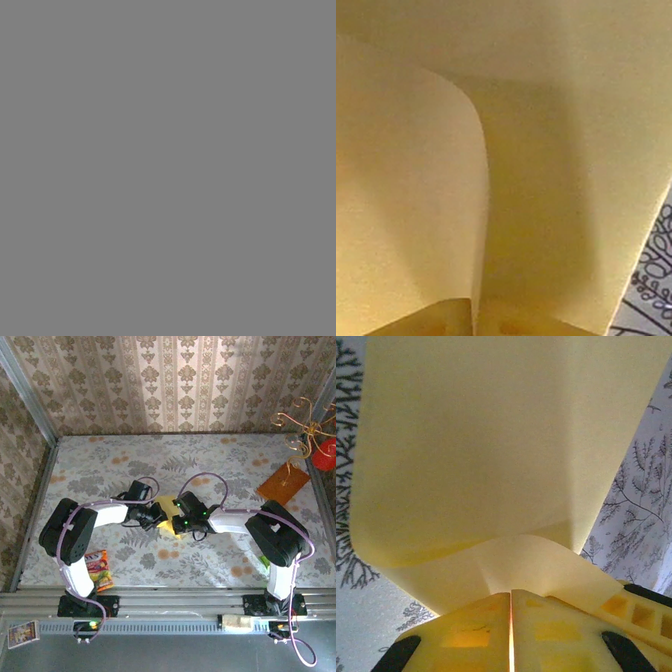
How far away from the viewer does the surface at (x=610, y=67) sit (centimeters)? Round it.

9 cm

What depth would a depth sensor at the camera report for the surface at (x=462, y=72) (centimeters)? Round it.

9 cm

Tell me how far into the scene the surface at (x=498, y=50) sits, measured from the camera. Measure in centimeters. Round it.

9 cm

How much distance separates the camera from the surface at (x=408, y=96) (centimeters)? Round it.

10 cm

